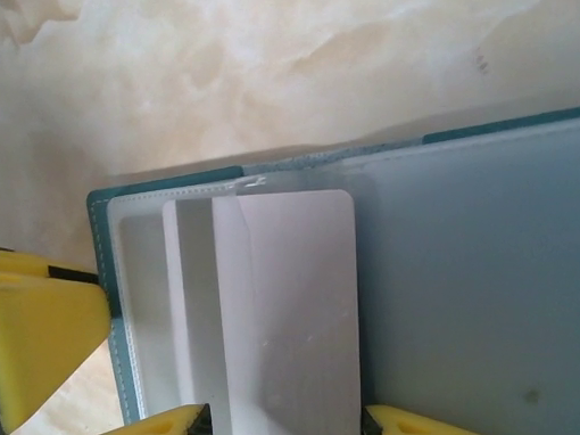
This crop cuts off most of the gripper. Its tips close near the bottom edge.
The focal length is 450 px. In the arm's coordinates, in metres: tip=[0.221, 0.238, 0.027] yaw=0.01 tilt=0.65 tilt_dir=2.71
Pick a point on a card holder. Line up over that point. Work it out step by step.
Card holder: pixel (511, 253)
Spot straight below the gripper: (306, 409)
Error right in the picture ≈ 0.037 m
Error up in the picture ≈ 0.038 m
Picture right, in the arm's axes = (cos(yaw), sin(yaw)) = (cos(0.01), sin(0.01)) = (1.000, 0.010)
Picture up, in the arm's axes = (-sin(yaw), cos(yaw)) = (-0.010, 1.000)
Move = error right × picture right + error up × picture up = 0.037 × (1.000, 0.010) + 0.038 × (-0.010, 1.000) = (0.037, 0.038) m
Goal = tip + move = (0.221, 0.238) + (0.037, 0.038) = (0.258, 0.276) m
Distance to move = √(0.037² + 0.038²) = 0.053 m
Lined up already (within 0.02 m)? 0.053 ≥ 0.02, so no
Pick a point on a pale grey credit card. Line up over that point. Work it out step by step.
Pale grey credit card: pixel (295, 310)
Spot straight below the gripper: (306, 409)
Error right in the picture ≈ -0.003 m
Error up in the picture ≈ 0.022 m
Picture right, in the arm's axes = (cos(yaw), sin(yaw)) = (cos(0.01), sin(0.01)) = (1.000, 0.010)
Picture up, in the arm's axes = (-sin(yaw), cos(yaw)) = (-0.010, 1.000)
Move = error right × picture right + error up × picture up = -0.003 × (1.000, 0.010) + 0.022 × (-0.010, 1.000) = (-0.003, 0.022) m
Goal = tip + move = (0.221, 0.238) + (-0.003, 0.022) = (0.218, 0.260) m
Distance to move = √((-0.003)² + 0.022²) = 0.022 m
Lined up already (within 0.02 m)? 0.022 ≥ 0.02, so no
